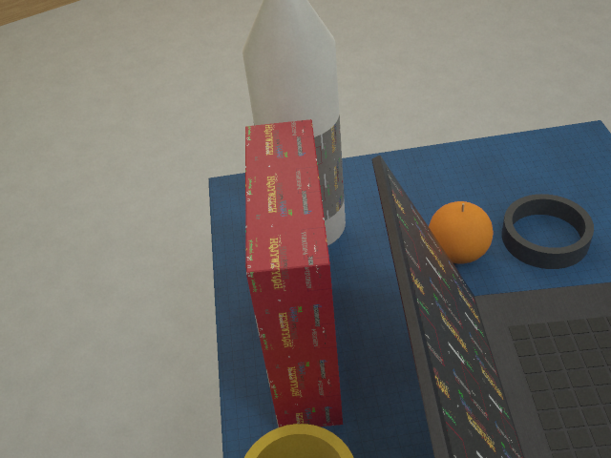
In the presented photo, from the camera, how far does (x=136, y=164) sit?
2.08 metres

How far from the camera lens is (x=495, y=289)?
0.72 meters

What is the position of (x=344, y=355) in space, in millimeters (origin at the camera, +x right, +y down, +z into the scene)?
(38, 124, 680)

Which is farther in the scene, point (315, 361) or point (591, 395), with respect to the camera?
point (591, 395)

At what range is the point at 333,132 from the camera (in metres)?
0.69

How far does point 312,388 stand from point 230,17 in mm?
2331

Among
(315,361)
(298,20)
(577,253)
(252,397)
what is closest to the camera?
(315,361)

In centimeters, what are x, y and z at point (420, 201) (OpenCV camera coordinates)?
(13.7, -3.2, 82.8)

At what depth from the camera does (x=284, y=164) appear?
558mm

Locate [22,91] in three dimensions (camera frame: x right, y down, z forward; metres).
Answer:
(-0.987, -0.481, 2.427)

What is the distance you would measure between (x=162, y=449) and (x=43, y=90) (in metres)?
1.51

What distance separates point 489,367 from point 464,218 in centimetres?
17.2

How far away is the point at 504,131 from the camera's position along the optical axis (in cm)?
205.0

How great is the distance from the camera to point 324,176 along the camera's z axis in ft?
2.36

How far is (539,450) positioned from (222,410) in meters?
0.28

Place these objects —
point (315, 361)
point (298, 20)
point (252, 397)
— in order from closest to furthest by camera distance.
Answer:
point (315, 361) < point (298, 20) < point (252, 397)

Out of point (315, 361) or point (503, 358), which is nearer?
point (315, 361)

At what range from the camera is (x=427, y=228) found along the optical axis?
2.041ft

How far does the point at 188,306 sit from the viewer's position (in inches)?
65.52

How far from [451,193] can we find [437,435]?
0.48 meters

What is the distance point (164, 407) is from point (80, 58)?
1571 mm

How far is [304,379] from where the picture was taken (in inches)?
22.52

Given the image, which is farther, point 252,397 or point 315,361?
point 252,397
